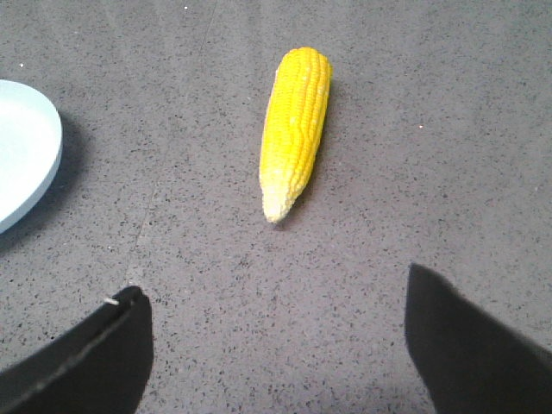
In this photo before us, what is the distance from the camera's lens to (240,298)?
11.53 inches

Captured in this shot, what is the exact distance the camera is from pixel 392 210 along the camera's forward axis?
0.334 m

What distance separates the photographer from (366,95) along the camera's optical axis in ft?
1.379

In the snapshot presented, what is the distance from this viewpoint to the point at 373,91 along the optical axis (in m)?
0.424

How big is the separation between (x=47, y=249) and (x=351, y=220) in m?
0.231

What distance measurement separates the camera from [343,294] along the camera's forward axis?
0.962 ft

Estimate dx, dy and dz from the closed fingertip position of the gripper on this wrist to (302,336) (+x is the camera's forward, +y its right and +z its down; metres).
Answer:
(0.159, 0.016, 0.059)

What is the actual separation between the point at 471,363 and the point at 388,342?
201 mm

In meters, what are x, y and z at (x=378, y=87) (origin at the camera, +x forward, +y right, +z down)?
(0.427, 0.105, -0.110)

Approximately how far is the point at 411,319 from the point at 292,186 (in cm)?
20.7

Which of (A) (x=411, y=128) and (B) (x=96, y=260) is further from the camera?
(A) (x=411, y=128)

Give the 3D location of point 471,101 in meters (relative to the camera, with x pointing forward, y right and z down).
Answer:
(0.411, 0.190, -0.092)

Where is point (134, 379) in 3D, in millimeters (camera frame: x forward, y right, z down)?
(102, -33, 44)

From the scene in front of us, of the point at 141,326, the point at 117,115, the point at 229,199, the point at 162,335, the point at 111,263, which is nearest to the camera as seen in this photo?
the point at 141,326

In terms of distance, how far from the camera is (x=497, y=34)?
47.8 cm

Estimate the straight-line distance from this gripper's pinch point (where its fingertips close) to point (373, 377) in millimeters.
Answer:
173

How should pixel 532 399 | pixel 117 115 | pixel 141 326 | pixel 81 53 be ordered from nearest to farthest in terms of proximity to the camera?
pixel 532 399, pixel 141 326, pixel 117 115, pixel 81 53

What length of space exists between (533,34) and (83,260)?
0.511 meters

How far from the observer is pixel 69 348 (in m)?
0.082

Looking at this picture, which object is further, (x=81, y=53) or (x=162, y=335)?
(x=81, y=53)

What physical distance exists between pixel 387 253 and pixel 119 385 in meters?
0.247

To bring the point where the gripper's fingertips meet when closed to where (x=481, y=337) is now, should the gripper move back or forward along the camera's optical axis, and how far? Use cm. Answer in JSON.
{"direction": "back", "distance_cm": 3.5}

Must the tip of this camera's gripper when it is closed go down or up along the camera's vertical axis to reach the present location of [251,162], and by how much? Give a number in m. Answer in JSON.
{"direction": "up", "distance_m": 0.062}

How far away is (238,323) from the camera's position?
0.282 meters

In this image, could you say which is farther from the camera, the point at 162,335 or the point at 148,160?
the point at 148,160

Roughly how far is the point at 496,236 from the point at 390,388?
0.466ft

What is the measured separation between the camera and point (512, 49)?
0.460 m
